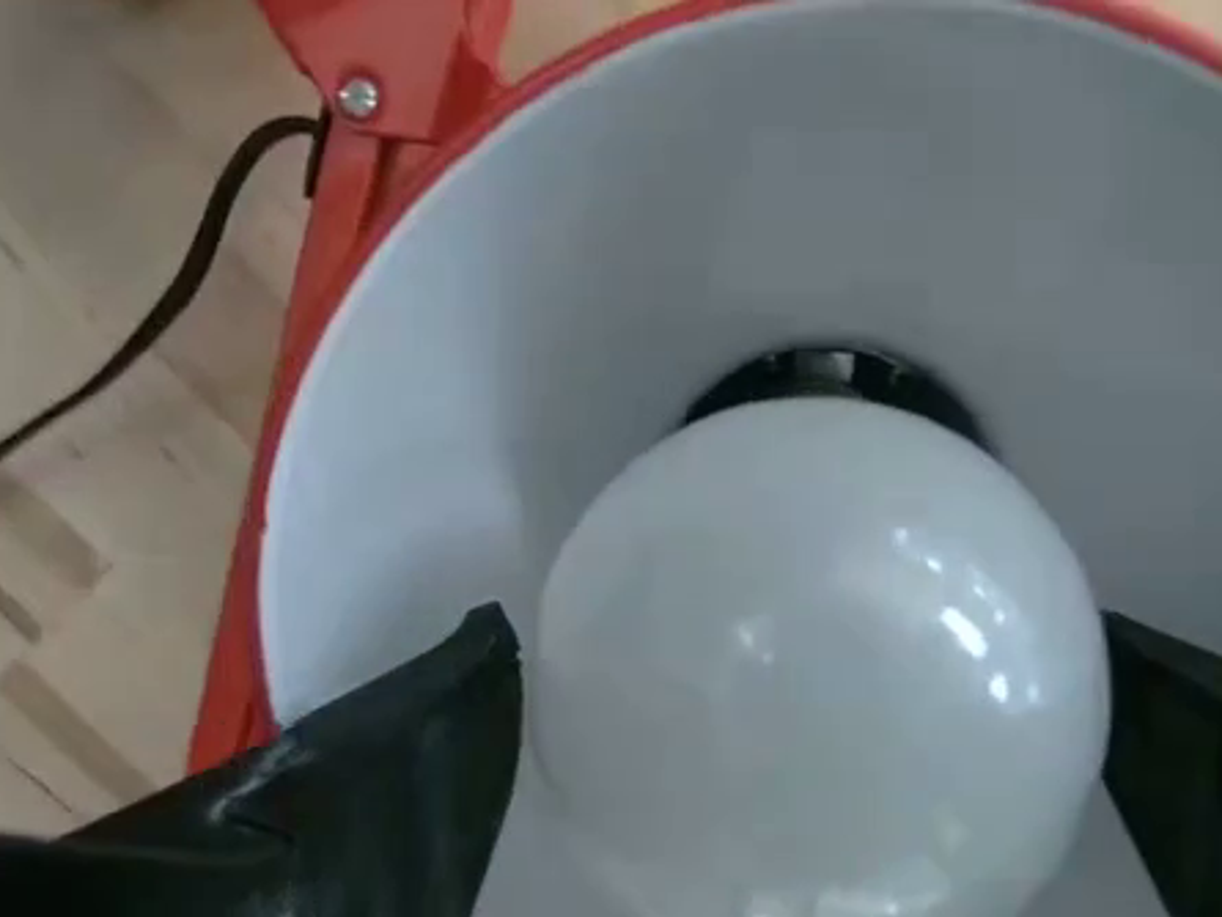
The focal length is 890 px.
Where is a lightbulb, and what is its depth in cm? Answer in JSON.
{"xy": [822, 685], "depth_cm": 8.2}
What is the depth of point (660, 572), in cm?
8.6
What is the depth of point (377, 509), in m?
0.108
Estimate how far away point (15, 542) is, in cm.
20.8
